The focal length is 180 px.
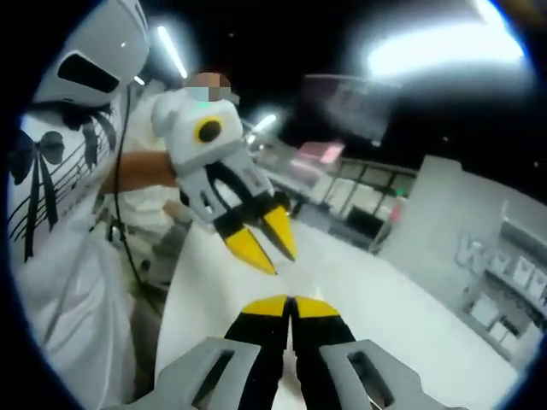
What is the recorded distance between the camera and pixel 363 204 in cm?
399.5

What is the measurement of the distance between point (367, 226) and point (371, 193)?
998 mm

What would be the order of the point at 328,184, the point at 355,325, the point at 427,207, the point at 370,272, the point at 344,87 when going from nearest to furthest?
the point at 355,325 → the point at 370,272 → the point at 344,87 → the point at 427,207 → the point at 328,184

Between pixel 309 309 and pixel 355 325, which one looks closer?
pixel 309 309

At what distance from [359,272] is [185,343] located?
52.1cm

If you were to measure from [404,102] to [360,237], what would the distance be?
216.9cm

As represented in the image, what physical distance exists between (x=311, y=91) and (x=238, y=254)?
3.196 ft

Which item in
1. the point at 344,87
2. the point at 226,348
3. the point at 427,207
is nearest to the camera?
the point at 226,348

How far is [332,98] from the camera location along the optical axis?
2.391 ft

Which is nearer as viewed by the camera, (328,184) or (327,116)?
(327,116)

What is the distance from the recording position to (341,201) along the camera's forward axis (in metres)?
4.539

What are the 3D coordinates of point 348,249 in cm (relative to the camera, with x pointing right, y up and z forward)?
(29.1, -17.5, 79.2)

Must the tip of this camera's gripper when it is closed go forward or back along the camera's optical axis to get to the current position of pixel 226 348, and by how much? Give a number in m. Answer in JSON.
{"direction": "back", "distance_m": 0.078}

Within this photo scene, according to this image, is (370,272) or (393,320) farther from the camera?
(370,272)

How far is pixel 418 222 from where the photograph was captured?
2.199 m

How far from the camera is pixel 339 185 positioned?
15.563 ft

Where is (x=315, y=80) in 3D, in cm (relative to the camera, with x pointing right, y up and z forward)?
(16.9, 73.5, 80.3)

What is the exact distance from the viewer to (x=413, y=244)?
2165 millimetres

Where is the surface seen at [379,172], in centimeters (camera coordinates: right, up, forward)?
(227.2, 97.6, 390.5)

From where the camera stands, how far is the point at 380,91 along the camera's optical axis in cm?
57.7

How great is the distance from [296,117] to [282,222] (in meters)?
0.866

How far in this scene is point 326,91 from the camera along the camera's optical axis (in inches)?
29.71

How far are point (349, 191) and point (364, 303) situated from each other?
4445mm

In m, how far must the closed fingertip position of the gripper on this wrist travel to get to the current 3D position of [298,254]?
0.275

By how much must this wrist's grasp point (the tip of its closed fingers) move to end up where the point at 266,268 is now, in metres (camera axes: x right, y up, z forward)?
(-0.027, 0.010, 0.011)

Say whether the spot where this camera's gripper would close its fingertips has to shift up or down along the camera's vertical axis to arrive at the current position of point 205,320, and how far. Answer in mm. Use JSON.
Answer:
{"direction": "down", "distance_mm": 36}

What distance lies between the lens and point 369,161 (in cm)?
408.0
